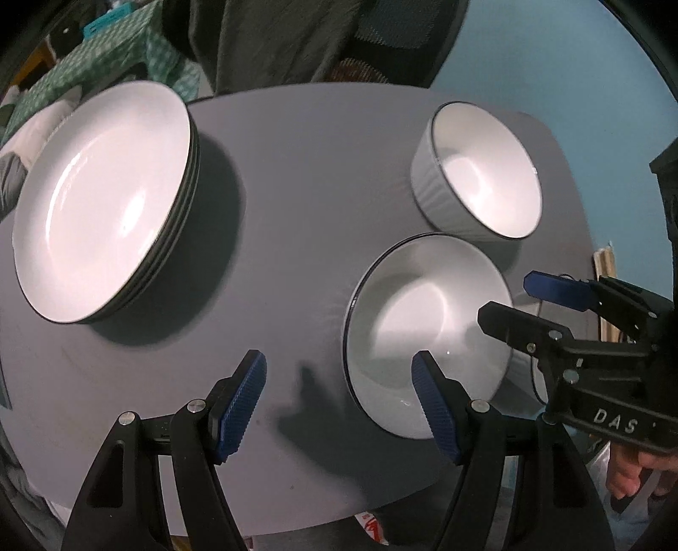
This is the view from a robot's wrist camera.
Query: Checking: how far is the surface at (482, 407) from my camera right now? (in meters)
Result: 0.066 metres
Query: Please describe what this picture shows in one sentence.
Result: The picture shows white, dark-rimmed dishes on a grey table, with black robotic gripper jaws positioned around a bowl.
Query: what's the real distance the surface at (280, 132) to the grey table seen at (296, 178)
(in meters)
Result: 0.041 metres
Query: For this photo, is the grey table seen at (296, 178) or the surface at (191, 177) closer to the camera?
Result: the surface at (191, 177)
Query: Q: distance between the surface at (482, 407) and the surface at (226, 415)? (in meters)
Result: 0.081 metres
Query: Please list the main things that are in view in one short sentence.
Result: In view are a stack of white plates, white bowls, a grey table, black grippers with blue pads, a chair with dark fabric and part of a person's hand.
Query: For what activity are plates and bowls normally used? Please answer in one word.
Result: Eating
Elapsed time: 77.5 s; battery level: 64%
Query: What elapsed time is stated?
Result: The stated elapsed time is 77.5 s.
